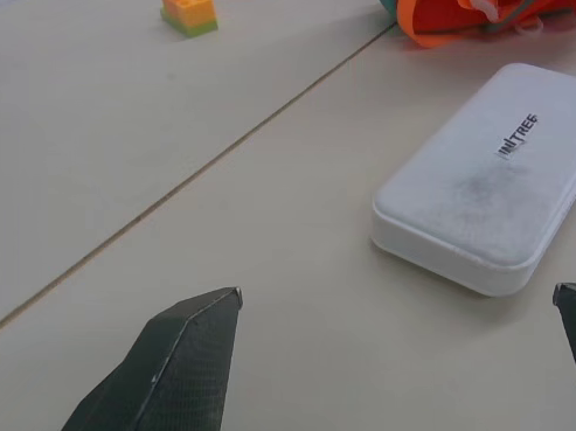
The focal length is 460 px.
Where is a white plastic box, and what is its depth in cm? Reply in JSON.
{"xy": [476, 208], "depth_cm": 18.6}
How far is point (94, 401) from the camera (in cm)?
6.1
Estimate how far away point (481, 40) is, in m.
0.334
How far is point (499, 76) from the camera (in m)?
0.255
